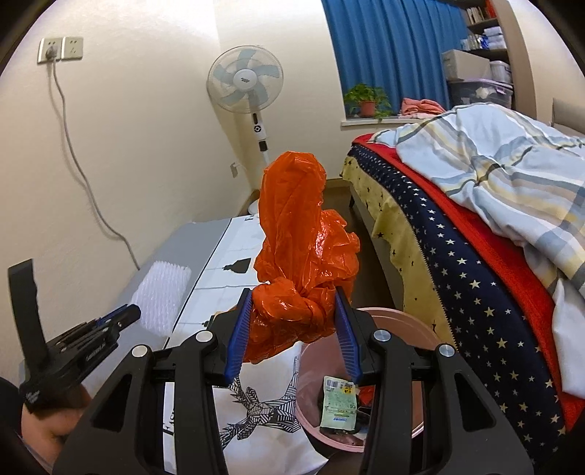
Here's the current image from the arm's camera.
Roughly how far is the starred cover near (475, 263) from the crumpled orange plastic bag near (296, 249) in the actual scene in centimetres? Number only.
24.0
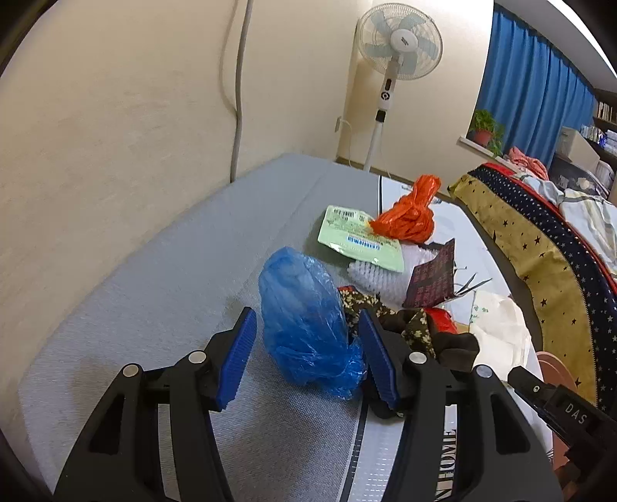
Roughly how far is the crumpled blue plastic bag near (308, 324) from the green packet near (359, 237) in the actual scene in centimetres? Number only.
15.2
